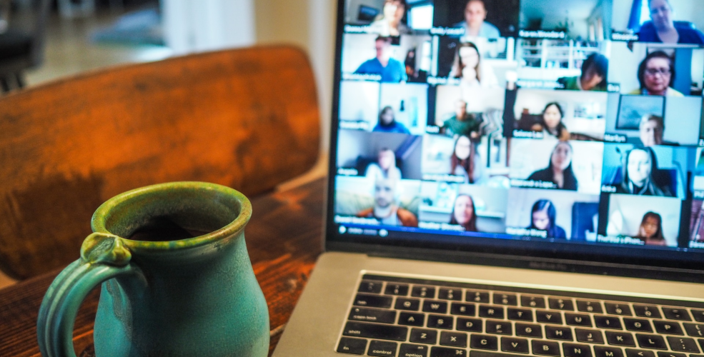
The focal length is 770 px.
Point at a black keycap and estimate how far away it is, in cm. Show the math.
Pixel: (375, 331)
Edges: (344, 328), (407, 333)
Size in the image = √((407 - 344)² + (333 - 328)²) = 63 px
Physical size ≈ 3.9 cm
Distance = focal length · physical size / size in the image = 770 · 3.9 / 63 = 47.7 cm
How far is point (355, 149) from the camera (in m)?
0.566
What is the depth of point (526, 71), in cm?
54.1
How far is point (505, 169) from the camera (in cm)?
55.1
